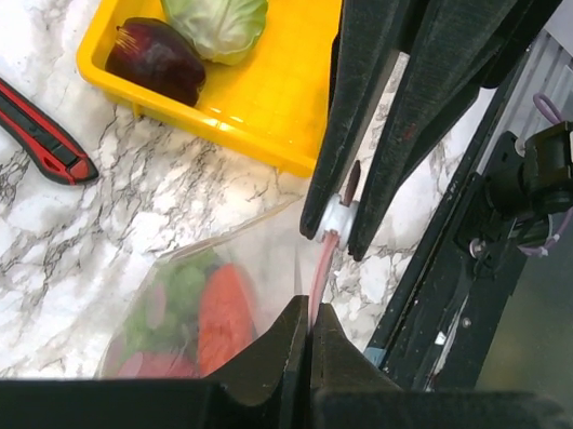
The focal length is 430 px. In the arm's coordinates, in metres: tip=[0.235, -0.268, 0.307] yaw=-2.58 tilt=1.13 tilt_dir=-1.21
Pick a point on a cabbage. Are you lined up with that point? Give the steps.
Cabbage: pixel (223, 25)
Where the gripper would land if lowered vertically: (209, 339)
Error right in the image ≈ -0.013 m (as if seen from straight overhead; perspective puts the point's pixel right of the landing spot)
Error up in the image ≈ 0.282 m
Image right, in the arm's axes = (cos(yaw), sin(yaw)) = (cos(-2.58), sin(-2.58)) = (-0.846, -0.533)
Image up, in the arm's axes = (-sin(yaw), cos(yaw)) = (0.533, -0.846)
Move = error right × image right + error up × image up = -0.013 × (-0.846, -0.533) + 0.282 × (0.533, -0.846) = (0.161, -0.232) m
Goal = tip + move = (0.235, -0.268) + (0.161, -0.232) = (0.396, -0.500) m
Length of the move = √(0.161² + (-0.232)²) = 0.282 m
Lined up (within 0.02 m)? 0.282 ≥ 0.02, so no
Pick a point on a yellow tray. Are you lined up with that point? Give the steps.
Yellow tray: pixel (262, 108)
Where the gripper would land if lowered vertically: (209, 339)
Error right in the image ≈ 0.042 m
Error up in the image ≈ 0.250 m
Image right, in the arm's axes = (cos(yaw), sin(yaw)) = (cos(-2.58), sin(-2.58)) = (-0.846, -0.533)
Image up, in the arm's axes = (-sin(yaw), cos(yaw)) = (0.533, -0.846)
Move = error right × image right + error up × image up = 0.042 × (-0.846, -0.533) + 0.250 × (0.533, -0.846) = (0.098, -0.234) m
Goal = tip + move = (0.235, -0.268) + (0.098, -0.234) = (0.333, -0.502) m
Length of the move = √(0.098² + (-0.234)²) = 0.254 m
Lined up (within 0.02 m)? 0.254 ≥ 0.02, so no
